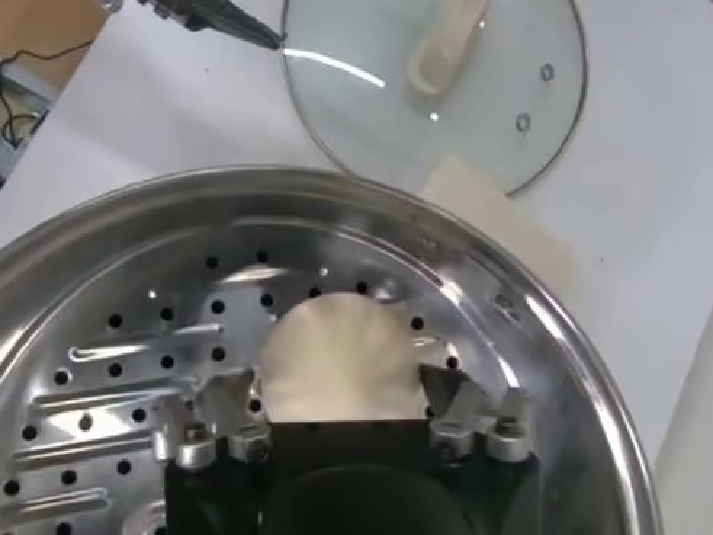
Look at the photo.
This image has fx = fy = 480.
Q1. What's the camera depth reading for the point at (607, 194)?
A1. 463 mm.

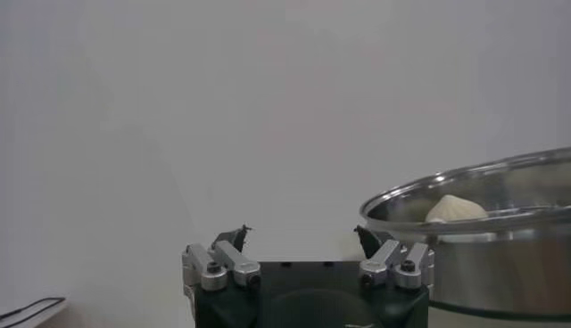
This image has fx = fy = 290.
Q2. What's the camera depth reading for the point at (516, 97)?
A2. 622 mm.

